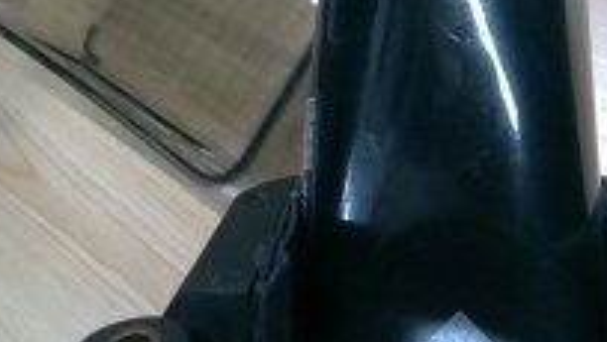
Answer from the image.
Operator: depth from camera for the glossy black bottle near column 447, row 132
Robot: Roughly 8.0 cm.
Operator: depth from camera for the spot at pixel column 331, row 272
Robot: Roughly 8.3 cm.
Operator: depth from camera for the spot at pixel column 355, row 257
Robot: Roughly 8.2 cm.
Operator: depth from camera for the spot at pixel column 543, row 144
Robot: Roughly 7.9 cm.
